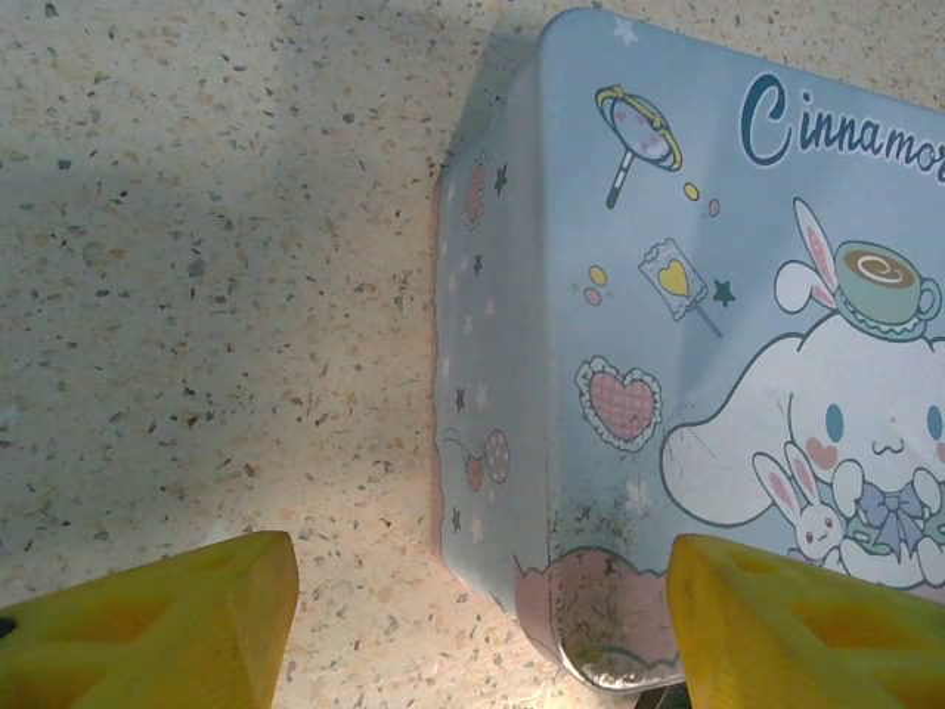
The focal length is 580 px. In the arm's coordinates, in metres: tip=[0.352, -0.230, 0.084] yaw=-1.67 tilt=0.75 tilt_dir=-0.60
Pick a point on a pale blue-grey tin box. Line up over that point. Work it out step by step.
Pale blue-grey tin box: at (690, 257)
Going straight down, the gripper lands at: (376, 518)
Error right in the picture ≈ 0.043 m
Error up in the picture ≈ 0.056 m
Picture right, in the arm's axes = (cos(yaw), sin(yaw)) = (cos(-1.67), sin(-1.67)) = (-0.099, -0.995)
Picture up, in the arm's axes = (-sin(yaw), cos(yaw)) = (0.995, -0.099)
Move = error right * picture right + error up * picture up = 0.043 * (-0.099, -0.995) + 0.056 * (0.995, -0.099) = (0.051, -0.048) m
Target = tip + move = (0.352, -0.230) + (0.051, -0.048) = (0.403, -0.278) m
Distance to move = sqrt(0.051^2 + (-0.048)^2) = 0.070 m
Lined up to begin with (within 0.02 m)? 0.070 >= 0.02, so no
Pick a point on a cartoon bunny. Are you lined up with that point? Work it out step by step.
Cartoon bunny: at (848, 392)
Going straight down, the gripper lands at: (376, 518)
Error right in the picture ≈ 0.086 m
Error up in the picture ≈ 0.031 m
Picture right, in the arm's axes = (cos(yaw), sin(yaw)) = (cos(-1.67), sin(-1.67)) = (-0.099, -0.995)
Picture up, in the arm's axes = (-sin(yaw), cos(yaw)) = (0.995, -0.099)
Move = error right * picture right + error up * picture up = 0.086 * (-0.099, -0.995) + 0.031 * (0.995, -0.099) = (0.022, -0.089) m
Target = tip + move = (0.352, -0.230) + (0.022, -0.089) = (0.374, -0.319) m
Distance to move = sqrt(0.022^2 + (-0.089)^2) = 0.092 m
Lined up (within 0.02 m)? 0.092 >= 0.02, so no
